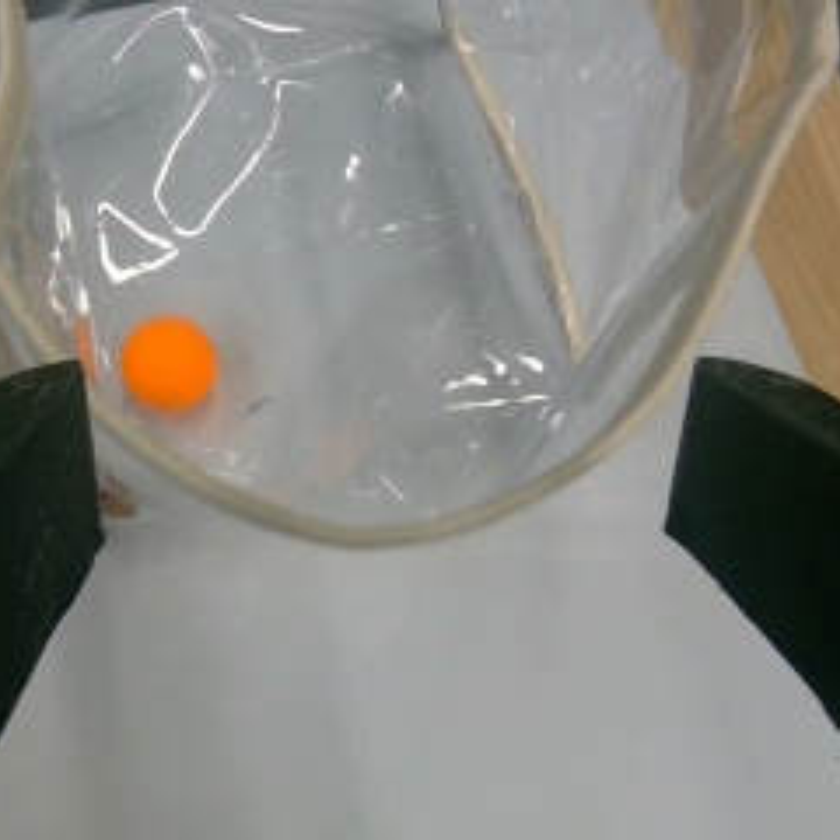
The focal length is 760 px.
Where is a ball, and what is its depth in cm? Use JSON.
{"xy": [169, 365], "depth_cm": 31.4}
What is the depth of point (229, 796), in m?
0.300
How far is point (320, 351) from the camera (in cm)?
34.6
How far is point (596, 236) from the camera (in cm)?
35.4
